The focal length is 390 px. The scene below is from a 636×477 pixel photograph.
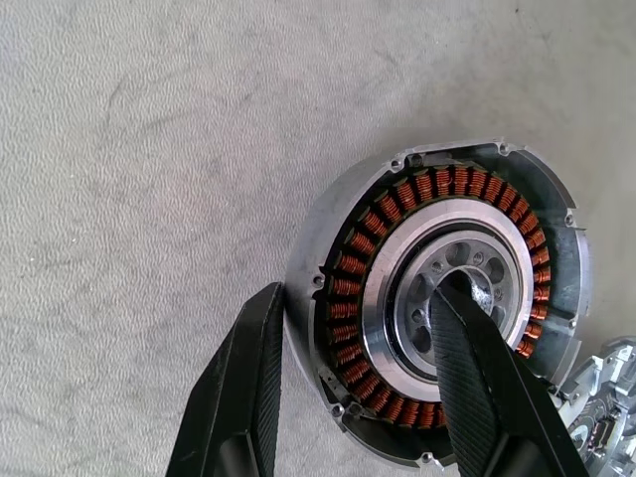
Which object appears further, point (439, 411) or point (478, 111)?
point (478, 111)

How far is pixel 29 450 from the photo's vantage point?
0.304ft

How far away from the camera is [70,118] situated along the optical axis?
9.7 cm

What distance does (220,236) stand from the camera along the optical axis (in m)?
0.109

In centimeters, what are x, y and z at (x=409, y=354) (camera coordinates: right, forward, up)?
(2.5, 10.0, -3.0)

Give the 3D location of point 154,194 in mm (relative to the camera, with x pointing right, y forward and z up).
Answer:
(-42, 103, 12)

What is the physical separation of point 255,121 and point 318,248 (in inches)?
1.74

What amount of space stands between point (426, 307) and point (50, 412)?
98mm

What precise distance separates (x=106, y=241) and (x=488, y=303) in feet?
0.343

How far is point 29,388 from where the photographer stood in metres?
0.093

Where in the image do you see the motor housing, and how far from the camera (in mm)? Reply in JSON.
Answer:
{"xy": [400, 288], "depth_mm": 99}

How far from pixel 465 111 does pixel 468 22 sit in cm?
3.3

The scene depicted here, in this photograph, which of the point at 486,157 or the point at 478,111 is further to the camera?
the point at 478,111

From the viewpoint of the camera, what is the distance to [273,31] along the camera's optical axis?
0.115 metres

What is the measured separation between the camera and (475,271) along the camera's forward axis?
10.6 centimetres

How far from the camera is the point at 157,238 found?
10.4cm

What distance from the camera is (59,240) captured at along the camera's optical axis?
96mm
